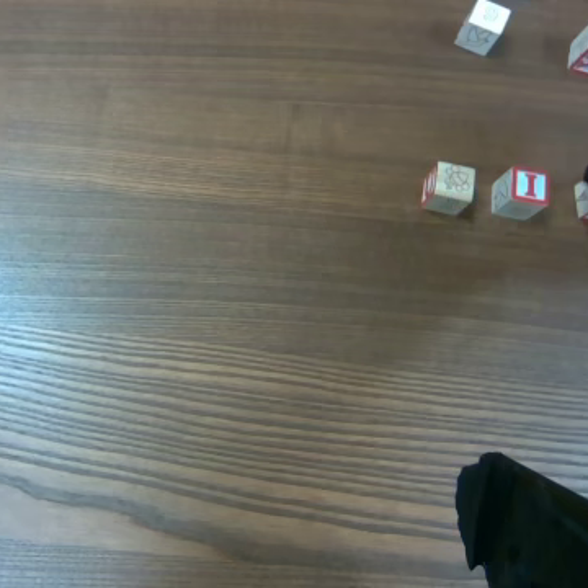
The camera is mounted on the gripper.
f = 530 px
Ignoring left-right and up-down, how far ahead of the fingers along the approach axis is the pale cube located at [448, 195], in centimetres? 33.1 cm
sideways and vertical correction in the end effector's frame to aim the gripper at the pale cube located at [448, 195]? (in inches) Right 7.0 in / down 1.5 in
